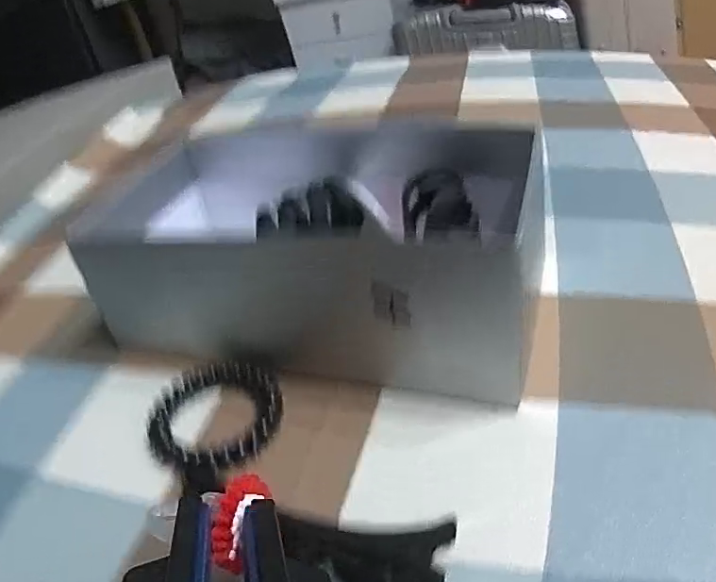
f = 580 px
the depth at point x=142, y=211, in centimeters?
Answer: 26.6
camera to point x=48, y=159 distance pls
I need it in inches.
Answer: 19.3
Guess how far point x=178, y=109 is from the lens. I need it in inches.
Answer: 24.0
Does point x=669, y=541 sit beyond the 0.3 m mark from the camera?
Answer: No
